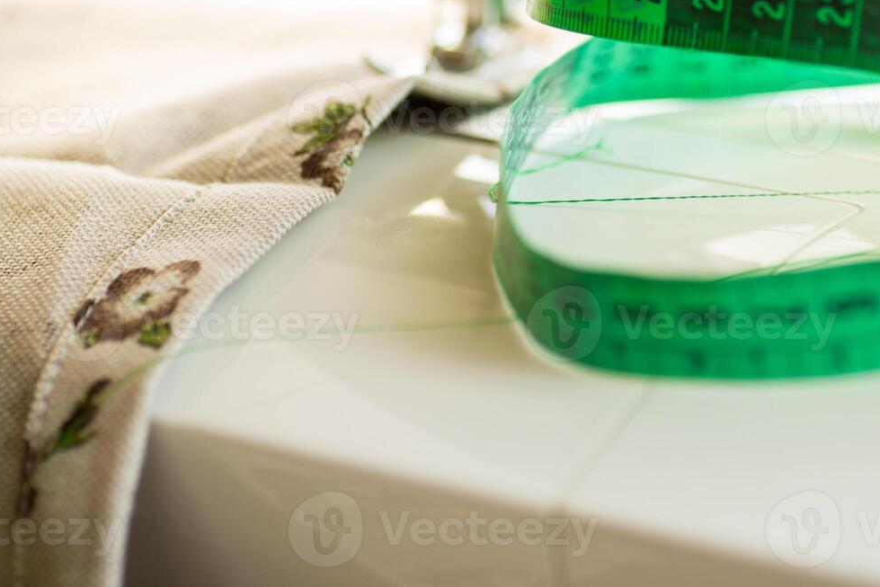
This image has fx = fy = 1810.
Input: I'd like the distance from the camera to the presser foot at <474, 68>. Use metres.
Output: 0.343 m
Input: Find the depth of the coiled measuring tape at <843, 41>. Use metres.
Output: 0.263 m
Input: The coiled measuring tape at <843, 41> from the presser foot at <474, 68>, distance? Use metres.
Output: 0.100 m
